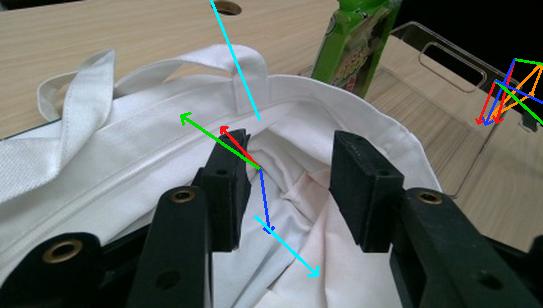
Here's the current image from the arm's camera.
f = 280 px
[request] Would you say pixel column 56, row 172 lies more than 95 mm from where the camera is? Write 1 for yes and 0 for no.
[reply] 1
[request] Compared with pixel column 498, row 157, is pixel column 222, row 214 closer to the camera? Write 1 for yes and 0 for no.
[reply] 1
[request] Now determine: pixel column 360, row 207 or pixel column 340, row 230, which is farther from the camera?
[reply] Pixel column 340, row 230 is further.
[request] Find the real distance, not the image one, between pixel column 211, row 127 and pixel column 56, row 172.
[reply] 94 mm or so.
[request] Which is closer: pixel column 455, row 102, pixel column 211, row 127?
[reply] Closer: pixel column 211, row 127
